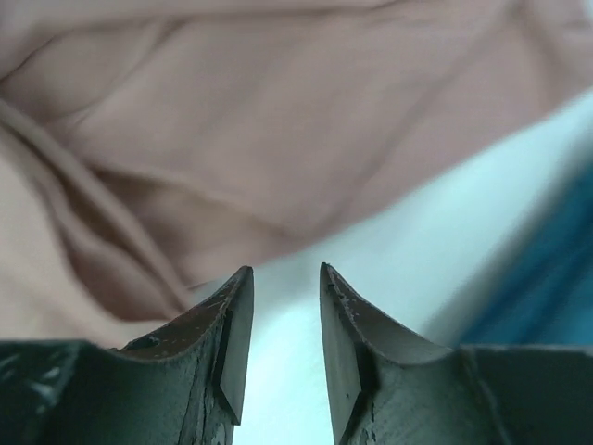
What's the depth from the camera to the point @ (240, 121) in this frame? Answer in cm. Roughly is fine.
18cm
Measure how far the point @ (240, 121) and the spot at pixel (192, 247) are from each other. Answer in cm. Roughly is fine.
7cm
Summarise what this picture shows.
A close-up view from above a black two-fingered gripper shows blurry, creased pinkish-brown fabric on a pale surface, with a dark blue area at the right.
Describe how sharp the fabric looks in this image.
Blurry and out of focus
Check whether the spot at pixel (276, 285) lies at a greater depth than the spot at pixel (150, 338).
Yes
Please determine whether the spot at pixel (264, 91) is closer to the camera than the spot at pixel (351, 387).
No
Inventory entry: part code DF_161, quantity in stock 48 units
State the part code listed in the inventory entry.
DF_161
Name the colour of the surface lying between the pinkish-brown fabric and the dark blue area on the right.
White or pale bluish-white
